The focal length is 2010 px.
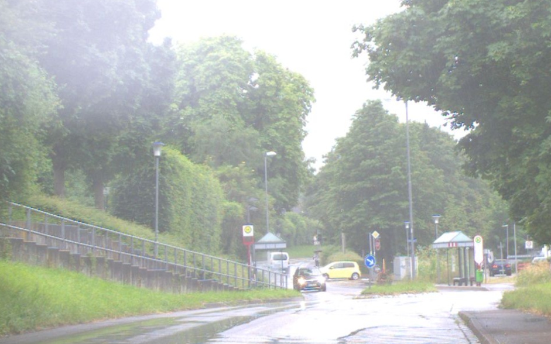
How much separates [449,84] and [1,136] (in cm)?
734

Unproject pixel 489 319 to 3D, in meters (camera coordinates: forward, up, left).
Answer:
(35.31, -2.57, -3.76)

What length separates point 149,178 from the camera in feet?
261

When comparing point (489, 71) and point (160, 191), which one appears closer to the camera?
point (489, 71)

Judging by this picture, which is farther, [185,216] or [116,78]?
[185,216]

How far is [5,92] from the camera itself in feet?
101

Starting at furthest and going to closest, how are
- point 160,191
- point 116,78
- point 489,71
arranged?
point 160,191, point 116,78, point 489,71

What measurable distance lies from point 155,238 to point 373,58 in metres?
33.3

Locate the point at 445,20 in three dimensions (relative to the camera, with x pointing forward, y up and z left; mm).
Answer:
(31707, 2386, -2683)

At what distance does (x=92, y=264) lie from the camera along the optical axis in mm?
49174

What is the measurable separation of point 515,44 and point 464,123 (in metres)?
2.45

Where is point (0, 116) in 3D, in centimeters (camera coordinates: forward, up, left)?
(2916, 81, 399)

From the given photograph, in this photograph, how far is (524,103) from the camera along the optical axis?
30621mm

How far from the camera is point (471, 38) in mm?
31163

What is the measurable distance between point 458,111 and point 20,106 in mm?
7197

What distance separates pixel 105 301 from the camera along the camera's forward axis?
131 ft

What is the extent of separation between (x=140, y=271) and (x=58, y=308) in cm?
2084

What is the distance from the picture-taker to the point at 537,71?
30196mm

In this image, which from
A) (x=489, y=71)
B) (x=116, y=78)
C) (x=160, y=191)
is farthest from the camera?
(x=160, y=191)

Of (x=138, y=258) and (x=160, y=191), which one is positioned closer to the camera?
(x=138, y=258)

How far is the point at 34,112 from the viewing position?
32722 millimetres

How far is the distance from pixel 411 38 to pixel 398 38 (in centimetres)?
21

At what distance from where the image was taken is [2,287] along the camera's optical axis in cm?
3263
